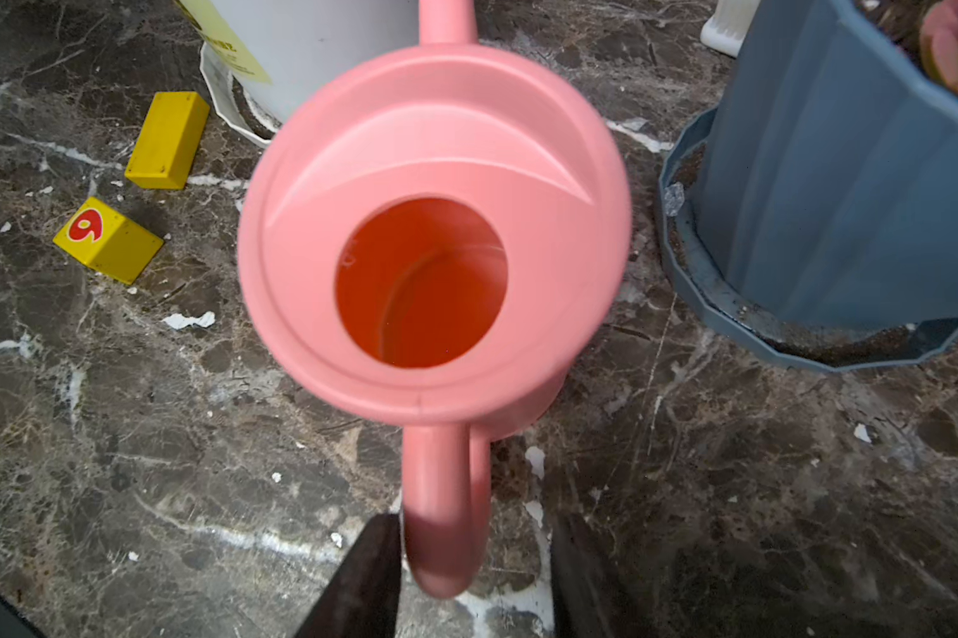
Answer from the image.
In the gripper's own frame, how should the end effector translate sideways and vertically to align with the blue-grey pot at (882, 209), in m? Right 0.104 meters and up 0.056 meters.
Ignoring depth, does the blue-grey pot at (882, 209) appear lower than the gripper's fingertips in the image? No.
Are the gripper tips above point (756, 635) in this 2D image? Yes.
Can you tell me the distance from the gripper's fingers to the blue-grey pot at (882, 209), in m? About 0.126 meters.
